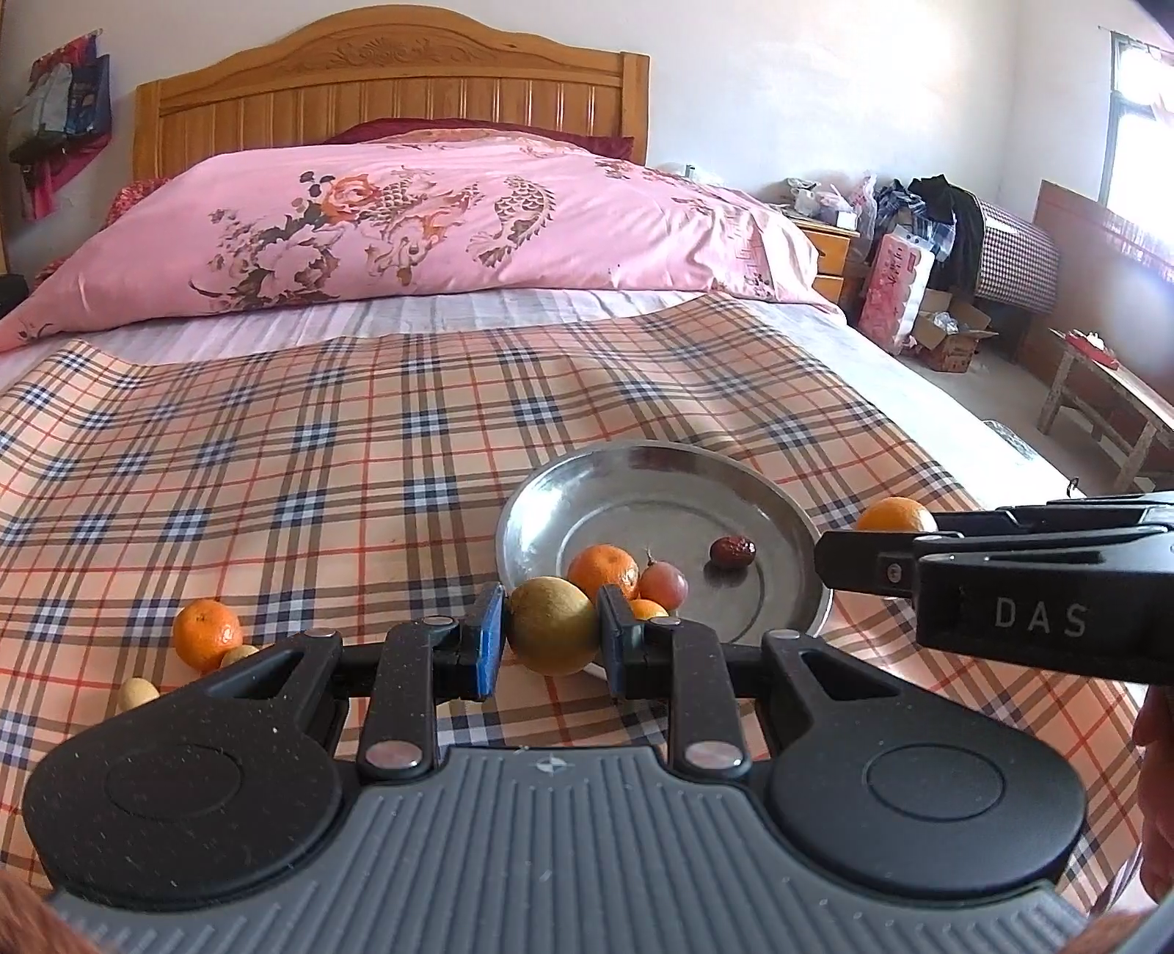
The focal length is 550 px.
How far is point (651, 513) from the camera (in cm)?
38.7
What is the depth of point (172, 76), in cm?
121.8
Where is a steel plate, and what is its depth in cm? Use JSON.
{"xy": [662, 498], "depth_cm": 39.7}
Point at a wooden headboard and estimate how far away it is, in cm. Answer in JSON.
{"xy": [360, 64], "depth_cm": 143.2}
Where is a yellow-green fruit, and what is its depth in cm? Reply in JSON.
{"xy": [552, 630], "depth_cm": 13.2}
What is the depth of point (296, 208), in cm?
70.3
